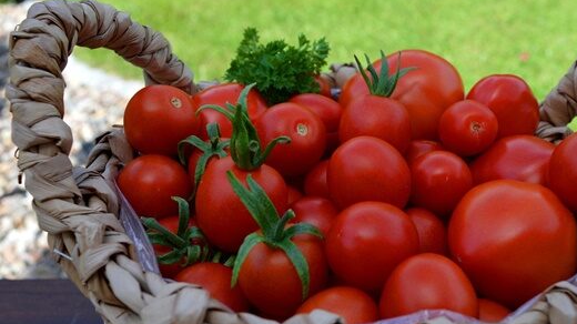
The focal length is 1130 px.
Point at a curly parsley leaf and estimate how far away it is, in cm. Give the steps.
Position in the image: (277, 66)
Endpoints: (230, 66), (323, 66)
Size in the image = 323 - 230 = 93 px
True size ≈ 5.3 cm
Depth = focal length × true size / size in the image = 1130 × 5.3 / 93 = 64.4 cm
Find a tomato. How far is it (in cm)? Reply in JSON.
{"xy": [513, 240], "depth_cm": 52.4}
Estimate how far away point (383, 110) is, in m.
0.579
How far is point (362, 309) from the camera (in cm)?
50.2
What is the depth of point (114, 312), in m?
0.473
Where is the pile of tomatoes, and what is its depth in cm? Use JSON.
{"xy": [366, 192], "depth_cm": 54.5}
